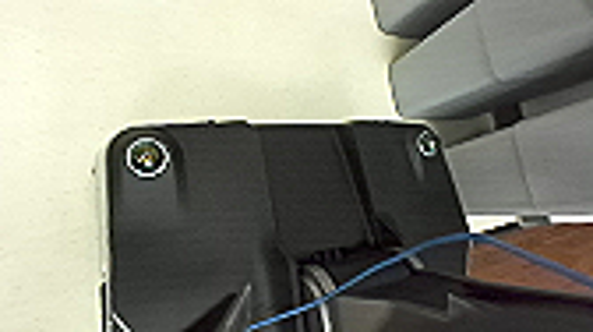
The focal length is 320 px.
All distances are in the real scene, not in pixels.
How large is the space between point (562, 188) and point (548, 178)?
0.111ft

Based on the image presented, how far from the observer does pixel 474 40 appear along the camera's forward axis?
83.3cm

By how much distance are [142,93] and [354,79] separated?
616 millimetres

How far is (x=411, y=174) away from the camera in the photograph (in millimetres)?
641

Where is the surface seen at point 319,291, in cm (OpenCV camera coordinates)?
(3.0, 16.1, 41.0)

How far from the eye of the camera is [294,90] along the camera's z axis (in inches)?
36.03

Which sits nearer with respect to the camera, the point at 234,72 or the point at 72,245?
the point at 72,245

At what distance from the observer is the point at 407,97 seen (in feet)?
3.361

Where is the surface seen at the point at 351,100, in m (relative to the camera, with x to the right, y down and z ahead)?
(0.171, -0.202, 0.996)

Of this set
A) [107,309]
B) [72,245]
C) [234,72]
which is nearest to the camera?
[107,309]

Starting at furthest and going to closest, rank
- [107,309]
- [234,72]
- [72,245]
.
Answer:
1. [234,72]
2. [72,245]
3. [107,309]

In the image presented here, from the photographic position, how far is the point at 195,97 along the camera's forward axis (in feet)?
2.587

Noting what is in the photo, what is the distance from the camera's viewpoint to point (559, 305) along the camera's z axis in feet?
0.806

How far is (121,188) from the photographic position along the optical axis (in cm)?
43.2

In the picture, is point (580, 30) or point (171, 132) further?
point (580, 30)

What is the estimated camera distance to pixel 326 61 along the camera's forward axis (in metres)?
0.981

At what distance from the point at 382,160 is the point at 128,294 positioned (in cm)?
47.0

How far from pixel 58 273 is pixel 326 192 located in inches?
21.16

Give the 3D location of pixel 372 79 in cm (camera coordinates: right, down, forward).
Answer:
(25.0, -28.3, 105.0)

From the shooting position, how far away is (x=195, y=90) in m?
0.792

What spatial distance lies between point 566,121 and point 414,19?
54.6cm

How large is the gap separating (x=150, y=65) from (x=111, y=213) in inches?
18.11
